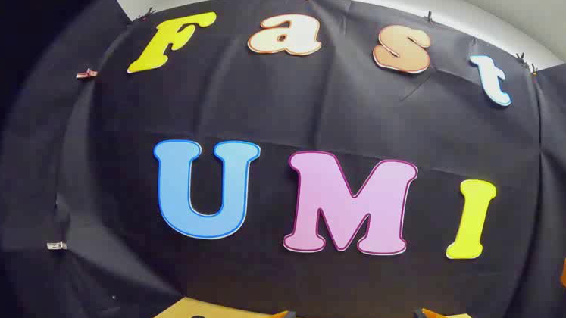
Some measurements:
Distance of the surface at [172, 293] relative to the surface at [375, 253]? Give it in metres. My estimate is 0.766 m.
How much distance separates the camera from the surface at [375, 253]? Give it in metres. Its depth is about 0.593 m.
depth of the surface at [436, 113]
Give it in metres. It's 0.652 m away.
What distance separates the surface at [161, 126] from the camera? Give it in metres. I'd say 0.753 m.
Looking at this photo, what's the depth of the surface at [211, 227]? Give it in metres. The depth is 0.678 m.
